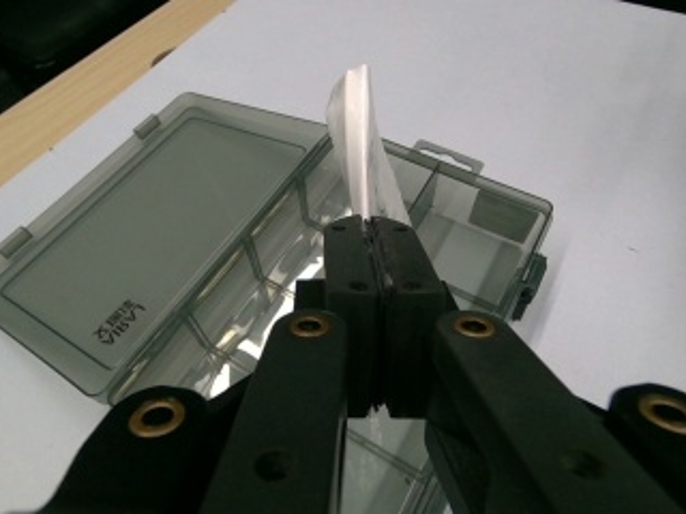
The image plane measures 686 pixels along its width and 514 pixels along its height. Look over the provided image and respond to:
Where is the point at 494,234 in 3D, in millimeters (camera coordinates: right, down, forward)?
(90, -13, 280)

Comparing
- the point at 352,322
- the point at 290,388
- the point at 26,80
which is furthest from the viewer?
the point at 26,80

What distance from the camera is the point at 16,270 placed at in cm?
26.5

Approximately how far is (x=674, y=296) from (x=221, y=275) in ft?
0.812

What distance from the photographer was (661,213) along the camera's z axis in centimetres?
29.3

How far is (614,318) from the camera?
0.828 feet

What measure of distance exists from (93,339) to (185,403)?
0.666ft

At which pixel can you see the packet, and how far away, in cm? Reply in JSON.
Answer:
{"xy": [369, 144], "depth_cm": 11.9}

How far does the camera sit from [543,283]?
26.5cm

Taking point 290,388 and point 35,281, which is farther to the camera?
point 35,281

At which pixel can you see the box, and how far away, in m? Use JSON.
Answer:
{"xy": [483, 228], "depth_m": 0.282}

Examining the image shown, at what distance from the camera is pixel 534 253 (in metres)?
0.230

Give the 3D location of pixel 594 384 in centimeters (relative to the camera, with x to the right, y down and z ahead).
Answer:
(12.5, 6.4, 23.2)

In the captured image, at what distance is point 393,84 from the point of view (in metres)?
0.368

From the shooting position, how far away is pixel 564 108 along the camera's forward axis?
0.350 m

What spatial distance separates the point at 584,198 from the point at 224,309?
234 millimetres

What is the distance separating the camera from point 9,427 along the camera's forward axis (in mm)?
223

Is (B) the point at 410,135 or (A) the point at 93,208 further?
(B) the point at 410,135
